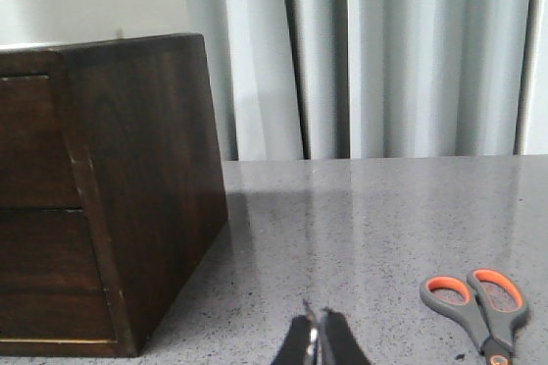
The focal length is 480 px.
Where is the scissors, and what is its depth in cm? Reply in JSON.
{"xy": [488, 347], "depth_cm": 31.9}
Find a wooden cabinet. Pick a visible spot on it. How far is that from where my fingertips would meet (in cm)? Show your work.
Where the fingertips would meet: pixel (320, 348), depth ≈ 11.7 cm
Wooden cabinet: pixel (148, 180), depth ≈ 35.3 cm
Forward = object depth - fingertip depth = 35.3 - 11.7 = 23.6 cm
Right of the fingertips ≈ -12.5 cm
Down from the fingertips ≈ -6.0 cm
Straight-line distance = √(forward² + right² + down²) = √(23.6² + (-12.5)² + (-6.0)²) = 27.4 cm
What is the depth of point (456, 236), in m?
0.49
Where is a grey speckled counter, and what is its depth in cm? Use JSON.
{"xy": [392, 229], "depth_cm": 51.6}
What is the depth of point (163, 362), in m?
0.33
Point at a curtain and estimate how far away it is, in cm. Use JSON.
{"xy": [392, 72], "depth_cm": 72.6}
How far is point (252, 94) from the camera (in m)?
0.73
